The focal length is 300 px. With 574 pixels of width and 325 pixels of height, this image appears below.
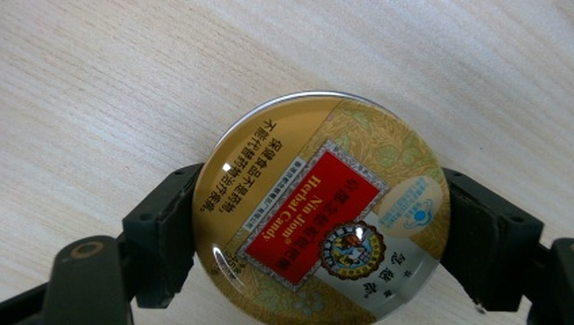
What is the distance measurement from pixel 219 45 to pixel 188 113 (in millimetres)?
23

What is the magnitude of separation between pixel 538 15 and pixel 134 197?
140mm

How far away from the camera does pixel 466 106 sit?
0.094 meters

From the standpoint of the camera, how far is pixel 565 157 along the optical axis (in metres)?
0.097

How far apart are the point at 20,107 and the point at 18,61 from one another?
0.014 m

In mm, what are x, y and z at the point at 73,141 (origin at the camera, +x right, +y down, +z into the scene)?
(-71, -7, 97)

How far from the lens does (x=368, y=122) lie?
64 millimetres

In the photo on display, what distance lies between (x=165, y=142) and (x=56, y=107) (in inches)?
1.44

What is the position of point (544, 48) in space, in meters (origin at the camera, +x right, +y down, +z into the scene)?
(0.079, -0.035, 0.089)

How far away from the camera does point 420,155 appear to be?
0.216ft

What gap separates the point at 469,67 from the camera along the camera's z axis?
9.1 centimetres

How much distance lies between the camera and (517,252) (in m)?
0.061

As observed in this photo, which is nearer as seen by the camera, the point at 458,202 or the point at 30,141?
the point at 458,202

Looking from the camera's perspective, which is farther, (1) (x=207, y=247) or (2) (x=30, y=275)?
(2) (x=30, y=275)

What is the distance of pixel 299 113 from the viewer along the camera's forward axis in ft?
0.208

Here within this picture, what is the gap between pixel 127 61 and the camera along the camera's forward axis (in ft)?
0.299

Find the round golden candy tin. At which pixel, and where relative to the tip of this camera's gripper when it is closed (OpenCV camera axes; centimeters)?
(318, 211), offset (-0.1, 0.5, -4.4)
